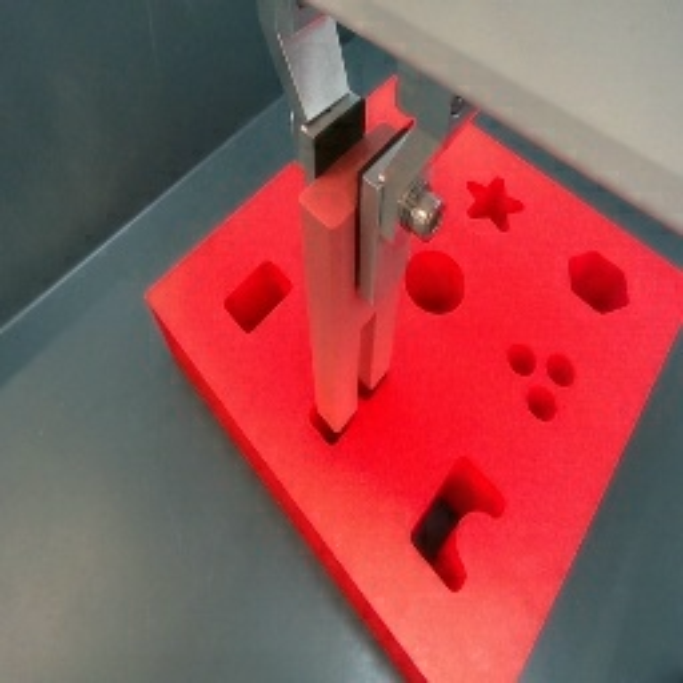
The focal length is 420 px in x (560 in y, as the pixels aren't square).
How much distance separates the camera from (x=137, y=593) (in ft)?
0.719

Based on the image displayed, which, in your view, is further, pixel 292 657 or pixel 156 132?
pixel 156 132

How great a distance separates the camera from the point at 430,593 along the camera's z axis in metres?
0.174

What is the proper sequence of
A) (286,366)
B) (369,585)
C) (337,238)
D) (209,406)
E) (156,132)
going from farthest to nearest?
(156,132)
(209,406)
(286,366)
(369,585)
(337,238)

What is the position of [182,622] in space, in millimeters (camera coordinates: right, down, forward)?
(-78, 109, 214)

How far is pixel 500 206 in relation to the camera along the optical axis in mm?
278

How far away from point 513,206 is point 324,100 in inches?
7.57

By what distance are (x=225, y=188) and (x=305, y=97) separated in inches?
9.64

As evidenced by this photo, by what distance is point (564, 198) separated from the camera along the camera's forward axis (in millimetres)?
269

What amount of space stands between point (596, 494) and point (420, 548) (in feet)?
0.288

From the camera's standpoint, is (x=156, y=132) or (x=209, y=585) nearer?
(x=209, y=585)

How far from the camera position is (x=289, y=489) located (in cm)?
19.2

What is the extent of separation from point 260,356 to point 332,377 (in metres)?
0.063

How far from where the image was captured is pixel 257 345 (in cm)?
22.4

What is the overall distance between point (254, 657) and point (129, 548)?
0.083 meters

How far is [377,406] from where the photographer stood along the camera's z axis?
20.9 centimetres

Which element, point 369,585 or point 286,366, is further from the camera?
point 286,366

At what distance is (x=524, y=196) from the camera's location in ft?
0.886

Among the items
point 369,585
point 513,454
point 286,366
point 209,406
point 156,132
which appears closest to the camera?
point 369,585

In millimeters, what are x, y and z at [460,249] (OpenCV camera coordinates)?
(76, -42, 252)

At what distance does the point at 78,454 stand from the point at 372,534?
0.607 ft

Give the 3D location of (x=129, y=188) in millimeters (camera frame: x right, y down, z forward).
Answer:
(-159, -89, 321)

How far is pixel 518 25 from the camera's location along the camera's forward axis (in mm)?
65
